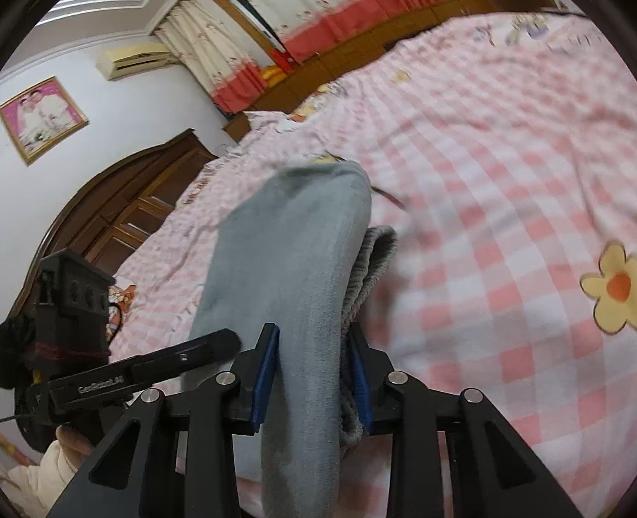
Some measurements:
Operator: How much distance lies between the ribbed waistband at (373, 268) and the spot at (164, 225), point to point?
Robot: 103.7 centimetres
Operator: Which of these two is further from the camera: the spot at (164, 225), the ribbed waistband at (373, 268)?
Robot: The spot at (164, 225)
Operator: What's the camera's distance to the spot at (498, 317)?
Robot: 9.7 centimetres
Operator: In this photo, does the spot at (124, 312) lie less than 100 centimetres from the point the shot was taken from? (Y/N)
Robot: Y
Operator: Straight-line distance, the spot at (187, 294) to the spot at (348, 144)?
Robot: 34.9 centimetres
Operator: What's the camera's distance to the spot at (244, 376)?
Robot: 8.1 centimetres
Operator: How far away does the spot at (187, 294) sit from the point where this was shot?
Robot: 37.9 centimetres
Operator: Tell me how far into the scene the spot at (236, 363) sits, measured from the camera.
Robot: 8.8 centimetres
